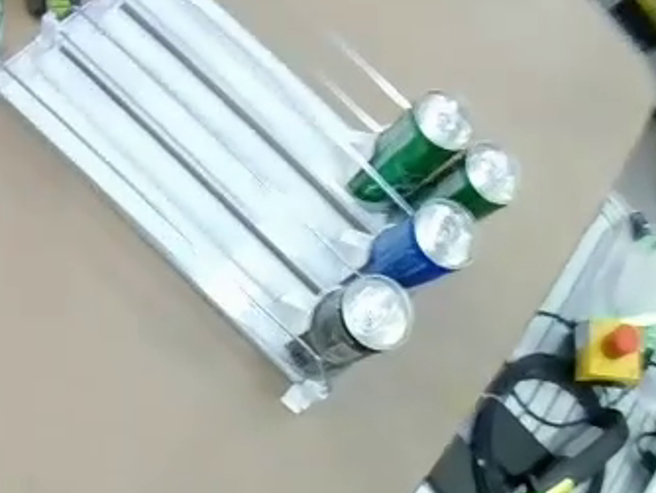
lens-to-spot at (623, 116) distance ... 85.2 cm.
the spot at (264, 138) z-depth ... 61.8 cm.
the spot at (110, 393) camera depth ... 50.2 cm.
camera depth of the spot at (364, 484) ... 56.2 cm.
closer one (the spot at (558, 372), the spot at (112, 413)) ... The spot at (112, 413).
